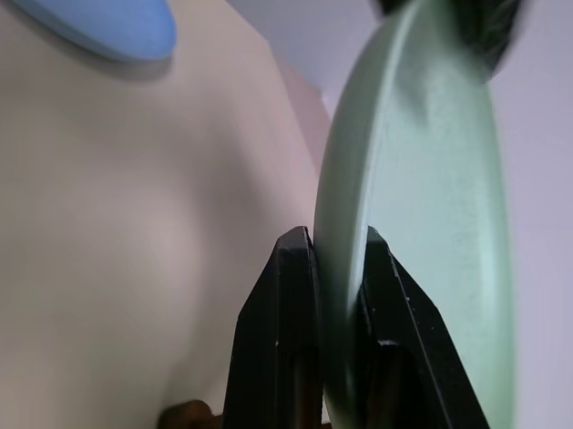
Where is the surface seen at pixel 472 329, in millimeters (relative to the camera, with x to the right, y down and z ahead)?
(103, 64, 199)

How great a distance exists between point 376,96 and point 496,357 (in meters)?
0.201

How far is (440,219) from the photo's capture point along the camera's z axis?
6.70 inches

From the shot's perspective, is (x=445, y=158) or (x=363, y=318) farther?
(x=445, y=158)

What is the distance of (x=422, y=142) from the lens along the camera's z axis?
0.153m

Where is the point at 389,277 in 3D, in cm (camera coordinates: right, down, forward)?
(2.0, 1.2, 6.9)

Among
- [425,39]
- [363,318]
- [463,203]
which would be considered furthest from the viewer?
[463,203]

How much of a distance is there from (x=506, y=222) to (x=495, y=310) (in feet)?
0.200

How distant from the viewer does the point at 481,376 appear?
19.3 centimetres

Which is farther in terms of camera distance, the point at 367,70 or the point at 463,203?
the point at 463,203

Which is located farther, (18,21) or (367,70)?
(18,21)

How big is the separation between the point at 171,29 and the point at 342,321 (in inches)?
14.08

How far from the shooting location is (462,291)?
0.629 feet

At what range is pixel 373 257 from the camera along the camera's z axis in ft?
0.245

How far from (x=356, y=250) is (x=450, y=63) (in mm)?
128

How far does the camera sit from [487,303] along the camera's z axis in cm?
21.5

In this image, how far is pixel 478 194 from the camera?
202 mm

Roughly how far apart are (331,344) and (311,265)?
0.015 m

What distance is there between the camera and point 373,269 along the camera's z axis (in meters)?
0.072

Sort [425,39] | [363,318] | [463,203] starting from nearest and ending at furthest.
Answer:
[363,318] < [425,39] < [463,203]

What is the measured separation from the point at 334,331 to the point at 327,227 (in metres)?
0.020

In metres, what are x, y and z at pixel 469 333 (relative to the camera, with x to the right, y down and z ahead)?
(0.100, 0.065, 0.196)

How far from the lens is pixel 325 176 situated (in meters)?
0.078
